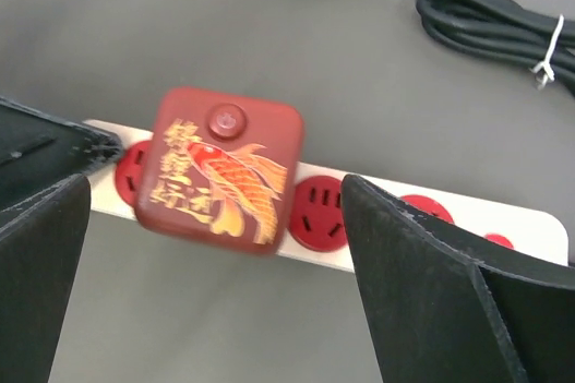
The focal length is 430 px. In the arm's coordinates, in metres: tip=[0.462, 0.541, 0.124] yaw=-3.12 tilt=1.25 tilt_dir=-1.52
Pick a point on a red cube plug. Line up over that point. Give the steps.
Red cube plug: pixel (220, 162)
Going straight down, the gripper lands at: (216, 187)
Gap right in the picture: about 0.002 m
Gap up in the picture: about 0.009 m
Picture right, in the arm's axes = (cos(yaw), sin(yaw)) = (cos(-3.12), sin(-3.12)) = (-1.000, -0.022)
Picture up, in the arm's axes = (-sin(yaw), cos(yaw)) = (0.022, -1.000)
Move = gap right * picture right + gap up * picture up = 0.002 * (-1.000, -0.022) + 0.009 * (0.022, -1.000) = (-0.002, -0.009) m
Target = tip + move = (0.462, 0.541) + (-0.002, -0.009) = (0.460, 0.532) m
Distance to move = sqrt((-0.002)^2 + (-0.009)^2) = 0.009 m
Lined up before moving (within 0.02 m)? 0.009 < 0.02, so yes
